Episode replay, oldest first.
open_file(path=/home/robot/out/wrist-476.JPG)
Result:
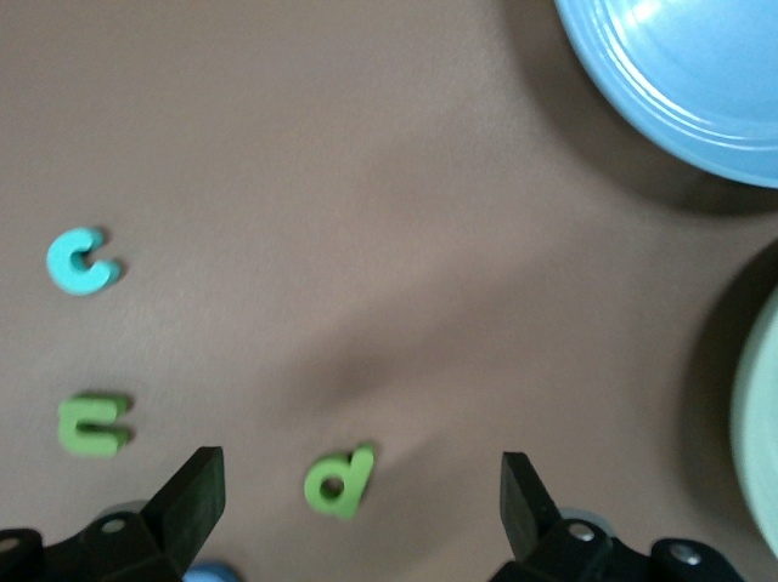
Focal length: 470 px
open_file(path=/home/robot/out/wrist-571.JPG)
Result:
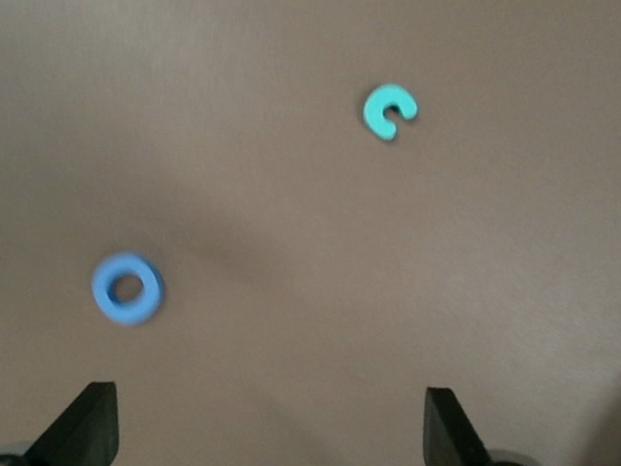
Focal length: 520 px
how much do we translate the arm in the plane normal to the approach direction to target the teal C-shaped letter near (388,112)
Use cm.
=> 5.2 centimetres right, 10.4 centimetres up.
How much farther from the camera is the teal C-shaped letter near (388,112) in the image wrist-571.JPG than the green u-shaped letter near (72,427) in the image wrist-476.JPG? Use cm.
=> 6.8 centimetres.
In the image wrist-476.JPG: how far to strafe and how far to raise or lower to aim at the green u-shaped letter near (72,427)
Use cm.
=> 12.2 centimetres left, 0.5 centimetres up.
